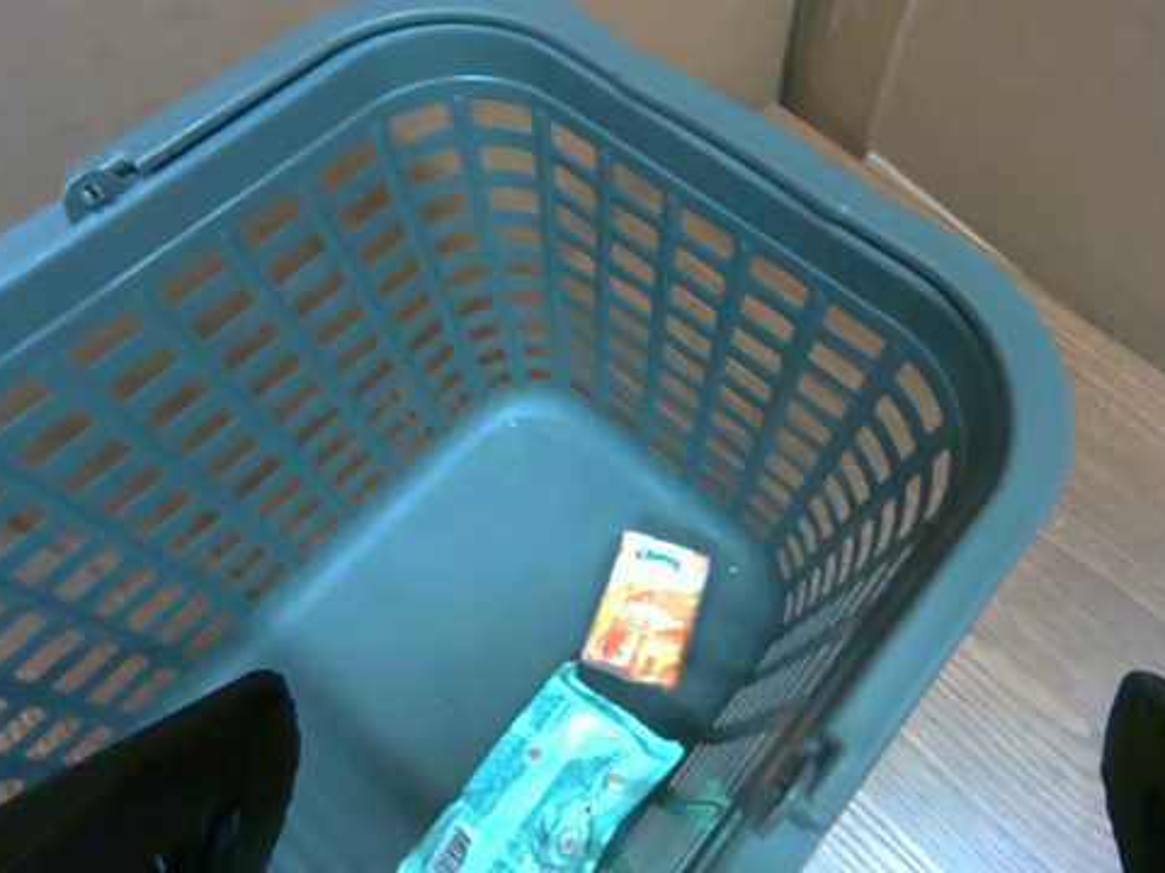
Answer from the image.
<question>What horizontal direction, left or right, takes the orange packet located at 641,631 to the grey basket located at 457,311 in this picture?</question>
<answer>Left</answer>
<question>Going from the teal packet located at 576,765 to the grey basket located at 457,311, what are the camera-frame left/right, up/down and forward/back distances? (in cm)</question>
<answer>Left by 6.6 centimeters, up by 22.8 centimeters, forward by 2.6 centimeters</answer>
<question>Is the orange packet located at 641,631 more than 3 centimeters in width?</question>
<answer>Yes</answer>
